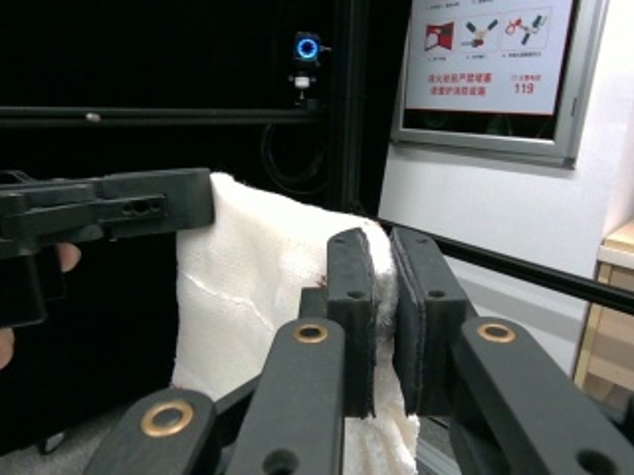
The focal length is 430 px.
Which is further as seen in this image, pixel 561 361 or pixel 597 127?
pixel 561 361

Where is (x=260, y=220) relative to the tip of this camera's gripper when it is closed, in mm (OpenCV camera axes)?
(-37, -13, 61)

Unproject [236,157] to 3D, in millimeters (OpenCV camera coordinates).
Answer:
(-239, -242, 1311)

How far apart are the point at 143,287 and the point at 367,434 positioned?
1.36 m

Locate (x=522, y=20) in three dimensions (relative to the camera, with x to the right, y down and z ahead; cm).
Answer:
(55.7, -59.0, 113.2)

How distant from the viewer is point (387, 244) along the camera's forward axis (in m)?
0.11

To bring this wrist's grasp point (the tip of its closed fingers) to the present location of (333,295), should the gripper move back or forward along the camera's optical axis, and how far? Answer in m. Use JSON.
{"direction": "back", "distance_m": 0.032}

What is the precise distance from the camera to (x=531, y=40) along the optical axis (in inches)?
44.26

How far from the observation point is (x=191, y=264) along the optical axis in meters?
0.20

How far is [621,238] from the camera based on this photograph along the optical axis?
110.6 cm

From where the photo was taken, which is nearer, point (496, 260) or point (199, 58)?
point (496, 260)

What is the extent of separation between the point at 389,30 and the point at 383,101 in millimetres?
225

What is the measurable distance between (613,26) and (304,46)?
31.49 inches

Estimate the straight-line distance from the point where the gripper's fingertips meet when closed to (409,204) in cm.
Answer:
149.0

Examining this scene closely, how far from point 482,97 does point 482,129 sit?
3.67 inches

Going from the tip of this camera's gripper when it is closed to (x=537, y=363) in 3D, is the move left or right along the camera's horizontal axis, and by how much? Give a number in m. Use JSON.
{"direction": "right", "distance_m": 0.017}

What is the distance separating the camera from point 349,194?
140.0 centimetres

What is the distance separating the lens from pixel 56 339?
1.24m

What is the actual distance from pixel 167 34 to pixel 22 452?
1.34m

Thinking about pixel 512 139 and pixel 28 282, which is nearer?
pixel 28 282

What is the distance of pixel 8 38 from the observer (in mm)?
872

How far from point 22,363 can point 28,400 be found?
0.13 metres

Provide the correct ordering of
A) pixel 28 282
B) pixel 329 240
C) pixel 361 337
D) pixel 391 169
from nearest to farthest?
pixel 361 337 < pixel 329 240 < pixel 28 282 < pixel 391 169

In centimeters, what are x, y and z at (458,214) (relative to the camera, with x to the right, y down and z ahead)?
(47.5, -7.6, 141.5)

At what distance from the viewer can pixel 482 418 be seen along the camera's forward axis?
6.6 centimetres

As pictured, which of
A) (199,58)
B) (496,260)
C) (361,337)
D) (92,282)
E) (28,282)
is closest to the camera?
(361,337)

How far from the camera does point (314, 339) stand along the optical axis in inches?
2.75
